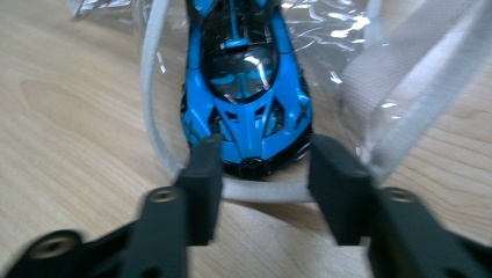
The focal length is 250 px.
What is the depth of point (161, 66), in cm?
19.0
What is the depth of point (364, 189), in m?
0.068
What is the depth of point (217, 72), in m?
0.118
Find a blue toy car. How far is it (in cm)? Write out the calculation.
Pixel: (246, 101)
Edge pixels: (183, 89), (306, 89)
Span in pixels = 306 - 183 = 123 px
True span ≈ 5.8 cm
Distance = focal length × true span / span in pixels = 250 × 5.8 / 123 = 11.8 cm
